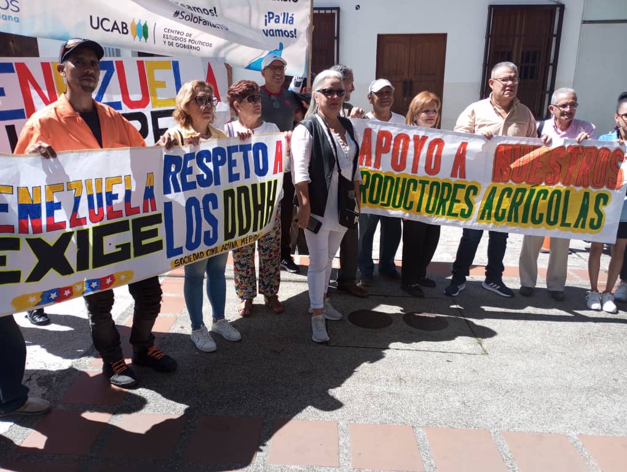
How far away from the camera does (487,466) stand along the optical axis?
230cm

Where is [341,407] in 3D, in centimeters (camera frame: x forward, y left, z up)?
(272, -16, -97)

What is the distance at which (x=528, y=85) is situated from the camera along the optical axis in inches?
417

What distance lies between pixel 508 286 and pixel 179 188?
334cm

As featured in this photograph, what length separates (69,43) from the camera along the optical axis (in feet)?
7.96

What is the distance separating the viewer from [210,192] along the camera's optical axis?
121 inches

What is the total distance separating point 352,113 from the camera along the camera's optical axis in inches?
158

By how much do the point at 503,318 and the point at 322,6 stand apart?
331 inches

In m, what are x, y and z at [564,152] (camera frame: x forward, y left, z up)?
(3.88, -2.03, 0.67)

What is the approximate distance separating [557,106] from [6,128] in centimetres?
406

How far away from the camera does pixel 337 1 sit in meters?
10.2

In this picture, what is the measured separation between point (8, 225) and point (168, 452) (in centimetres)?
132

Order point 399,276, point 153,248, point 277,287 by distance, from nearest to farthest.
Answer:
point 153,248 < point 277,287 < point 399,276

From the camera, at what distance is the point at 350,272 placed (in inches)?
170

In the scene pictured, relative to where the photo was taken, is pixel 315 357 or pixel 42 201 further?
pixel 315 357

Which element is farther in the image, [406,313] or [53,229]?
[406,313]

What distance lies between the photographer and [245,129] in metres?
3.30

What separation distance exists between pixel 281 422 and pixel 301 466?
13.2 inches

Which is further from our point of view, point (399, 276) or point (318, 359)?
point (399, 276)

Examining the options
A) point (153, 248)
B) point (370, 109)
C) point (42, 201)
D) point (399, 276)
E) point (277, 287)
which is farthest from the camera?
point (370, 109)

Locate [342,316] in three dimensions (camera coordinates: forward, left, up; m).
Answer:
(3.89, -0.23, -0.66)

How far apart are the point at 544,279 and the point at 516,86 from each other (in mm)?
2046

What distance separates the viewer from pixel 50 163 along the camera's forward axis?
7.59 ft
